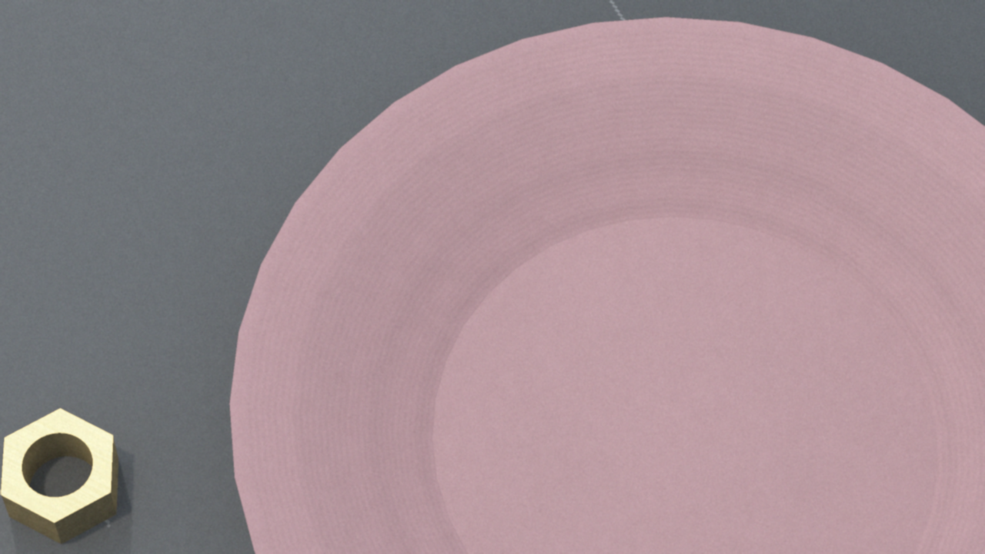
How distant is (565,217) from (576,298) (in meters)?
0.017

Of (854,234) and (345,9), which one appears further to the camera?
(345,9)

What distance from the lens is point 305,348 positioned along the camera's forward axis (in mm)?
445

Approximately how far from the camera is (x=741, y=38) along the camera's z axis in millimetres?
476

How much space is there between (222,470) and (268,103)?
8.0cm

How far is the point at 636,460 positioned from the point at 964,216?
0.257ft

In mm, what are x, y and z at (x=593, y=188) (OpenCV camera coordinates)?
(19, -17, 472)

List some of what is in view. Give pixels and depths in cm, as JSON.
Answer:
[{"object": "nut", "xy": [50, 445], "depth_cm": 44.5}]

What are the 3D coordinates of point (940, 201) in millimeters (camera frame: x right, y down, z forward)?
(85, -14, 466)

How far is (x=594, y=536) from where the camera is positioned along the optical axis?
44.1cm

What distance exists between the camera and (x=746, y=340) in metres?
0.461

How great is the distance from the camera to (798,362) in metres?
0.459

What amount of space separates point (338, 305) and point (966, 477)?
0.118 m

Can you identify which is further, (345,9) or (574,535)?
(345,9)

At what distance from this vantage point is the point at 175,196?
1.567ft

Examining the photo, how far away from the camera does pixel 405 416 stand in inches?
17.67

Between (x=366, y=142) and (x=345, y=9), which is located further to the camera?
(x=345, y=9)

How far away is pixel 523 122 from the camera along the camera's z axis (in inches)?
18.54
